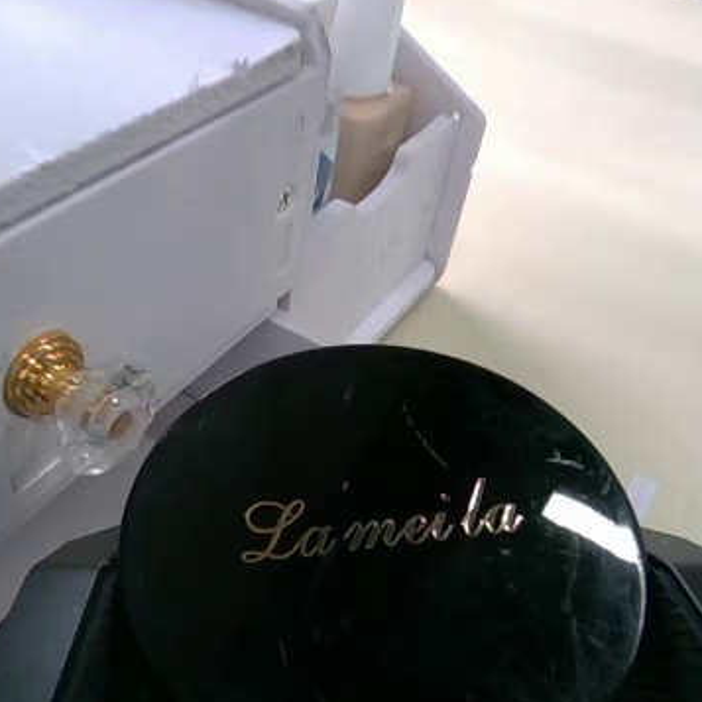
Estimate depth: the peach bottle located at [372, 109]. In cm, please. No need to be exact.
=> about 22 cm
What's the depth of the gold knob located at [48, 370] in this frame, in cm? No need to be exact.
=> about 11 cm
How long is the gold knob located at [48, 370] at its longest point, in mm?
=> about 14 mm
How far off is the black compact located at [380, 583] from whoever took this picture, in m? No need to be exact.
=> about 0.07 m
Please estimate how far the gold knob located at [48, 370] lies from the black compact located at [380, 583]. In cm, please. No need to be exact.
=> about 6 cm
